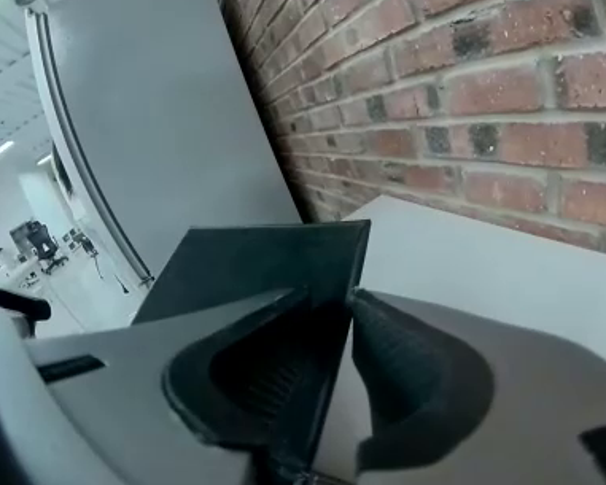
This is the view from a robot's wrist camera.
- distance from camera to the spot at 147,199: 0.60 m.
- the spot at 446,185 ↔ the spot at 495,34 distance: 0.21 m.
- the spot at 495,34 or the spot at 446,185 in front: The spot at 495,34.
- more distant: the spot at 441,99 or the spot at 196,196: The spot at 196,196.
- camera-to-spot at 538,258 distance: 0.19 m.
